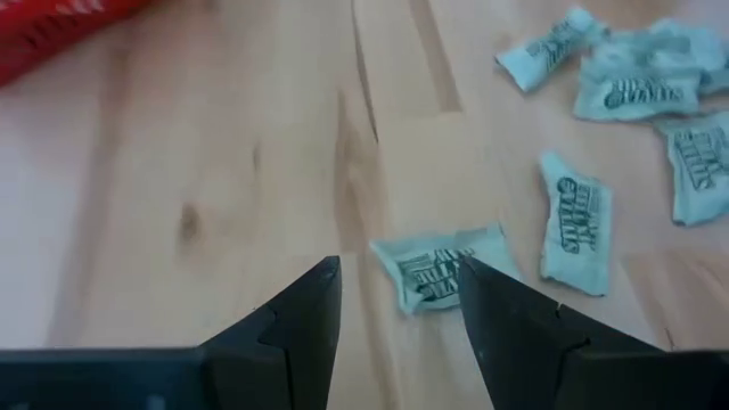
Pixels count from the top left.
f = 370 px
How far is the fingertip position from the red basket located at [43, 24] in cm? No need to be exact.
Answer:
21 centimeters
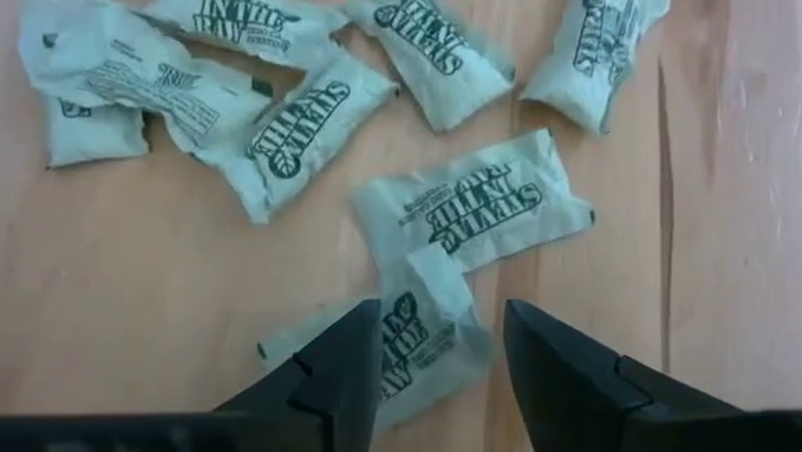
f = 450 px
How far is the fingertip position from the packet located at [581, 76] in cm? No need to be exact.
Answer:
8 centimeters
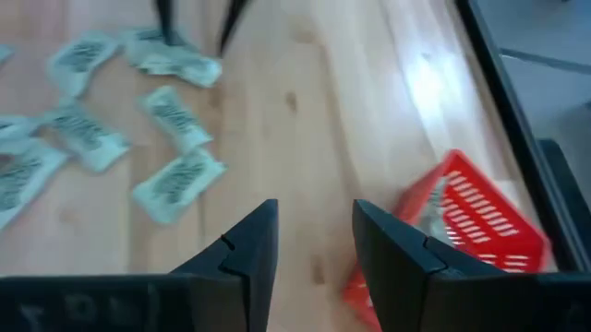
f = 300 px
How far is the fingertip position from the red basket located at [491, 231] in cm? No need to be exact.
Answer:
23 centimeters
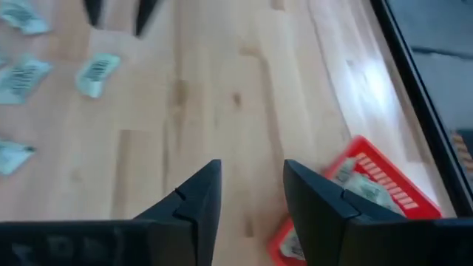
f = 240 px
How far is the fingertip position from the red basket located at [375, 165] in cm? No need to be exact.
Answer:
19 centimeters
